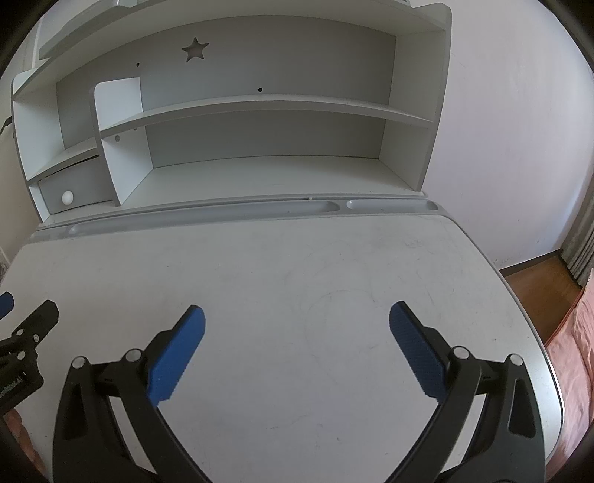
### Now find how far point 213,423 is from the grey pen groove @ 208,214.
around 8.9 inches

### Compute the depth difference, the grey pen groove @ 208,214 minus point 370,430.
around 6.4 inches

### Relative to the camera, is point 308,248 farther off than point 405,415? Reply YES or NO.
YES

### Is it the case that point 219,119 is closer to the camera than point 309,433? Reply YES or NO.
NO

### How far does point 308,248 sit from point 370,430?
around 6.7 inches

### the depth at point 213,423?
around 3.9 inches

### Camera distance of point 441,88?
around 9.0 inches

